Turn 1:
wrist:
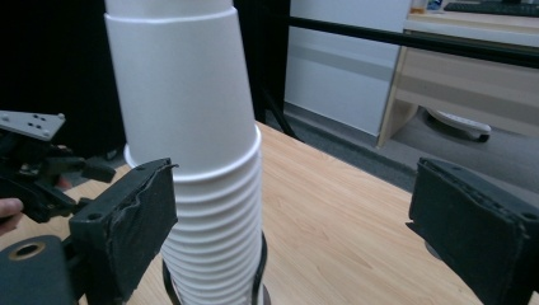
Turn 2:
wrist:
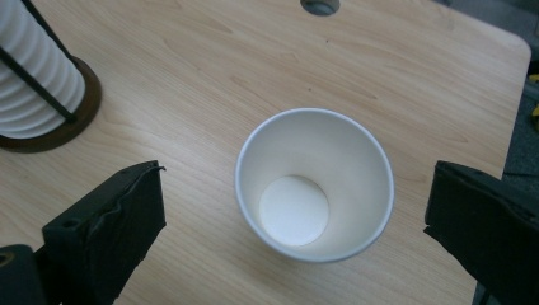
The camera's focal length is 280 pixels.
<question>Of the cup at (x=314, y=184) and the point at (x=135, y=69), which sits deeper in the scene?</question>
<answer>The point at (x=135, y=69).</answer>
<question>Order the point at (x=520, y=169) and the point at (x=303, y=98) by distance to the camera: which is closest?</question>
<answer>The point at (x=303, y=98).</answer>
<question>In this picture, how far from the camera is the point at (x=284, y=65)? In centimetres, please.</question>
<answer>29.6 cm.</answer>
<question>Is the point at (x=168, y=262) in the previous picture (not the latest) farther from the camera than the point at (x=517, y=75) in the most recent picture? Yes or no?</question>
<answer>No.</answer>
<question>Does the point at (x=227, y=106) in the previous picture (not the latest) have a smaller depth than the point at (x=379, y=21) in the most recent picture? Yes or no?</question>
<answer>Yes.</answer>
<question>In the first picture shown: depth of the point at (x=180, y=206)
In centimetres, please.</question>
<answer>16.3 cm.</answer>
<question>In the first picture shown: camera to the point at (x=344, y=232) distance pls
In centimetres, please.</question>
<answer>43.2 cm.</answer>
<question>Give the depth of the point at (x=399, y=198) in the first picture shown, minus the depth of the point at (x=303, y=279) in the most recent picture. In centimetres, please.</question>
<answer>27.8 cm.</answer>
